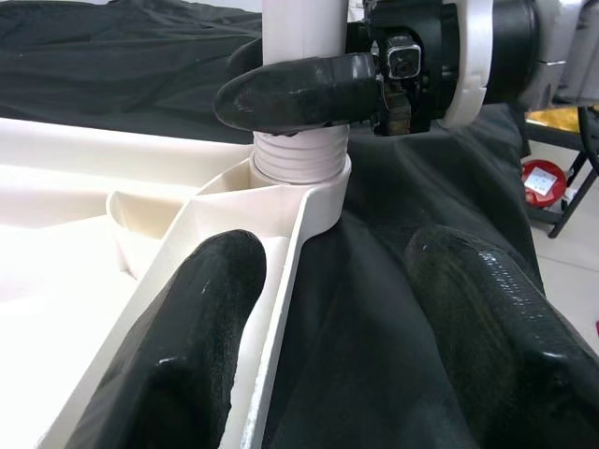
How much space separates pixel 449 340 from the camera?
7.6cm

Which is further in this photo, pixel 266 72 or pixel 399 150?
pixel 399 150

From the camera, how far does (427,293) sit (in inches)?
3.43

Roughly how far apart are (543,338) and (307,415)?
9.3 centimetres

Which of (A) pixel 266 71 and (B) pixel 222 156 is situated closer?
(A) pixel 266 71

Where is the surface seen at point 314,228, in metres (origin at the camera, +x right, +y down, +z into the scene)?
(0.005, 0.002, 0.187)

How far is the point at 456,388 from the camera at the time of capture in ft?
0.238

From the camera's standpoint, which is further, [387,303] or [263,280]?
[387,303]

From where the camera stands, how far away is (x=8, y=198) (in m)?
0.182

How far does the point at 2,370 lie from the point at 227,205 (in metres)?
0.098

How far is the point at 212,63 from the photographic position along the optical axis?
369mm

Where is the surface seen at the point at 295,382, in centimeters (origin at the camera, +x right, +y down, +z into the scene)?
(-0.3, 5.7, 13.8)

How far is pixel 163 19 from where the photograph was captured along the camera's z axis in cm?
49.1

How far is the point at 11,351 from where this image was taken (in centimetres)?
13.5

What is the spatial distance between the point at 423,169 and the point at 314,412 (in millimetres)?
166

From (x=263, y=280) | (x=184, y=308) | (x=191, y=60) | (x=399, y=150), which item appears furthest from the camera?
(x=191, y=60)

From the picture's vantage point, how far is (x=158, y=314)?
6.4cm

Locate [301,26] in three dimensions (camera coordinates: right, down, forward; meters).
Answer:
(-0.001, -0.073, 0.139)

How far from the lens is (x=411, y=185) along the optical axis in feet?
0.745

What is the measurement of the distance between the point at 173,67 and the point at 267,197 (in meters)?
0.254

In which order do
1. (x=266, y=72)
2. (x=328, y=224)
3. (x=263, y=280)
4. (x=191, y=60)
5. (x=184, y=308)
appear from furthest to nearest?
(x=191, y=60), (x=328, y=224), (x=266, y=72), (x=263, y=280), (x=184, y=308)

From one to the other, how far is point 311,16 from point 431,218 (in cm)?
12.1

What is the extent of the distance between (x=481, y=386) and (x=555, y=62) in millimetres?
129
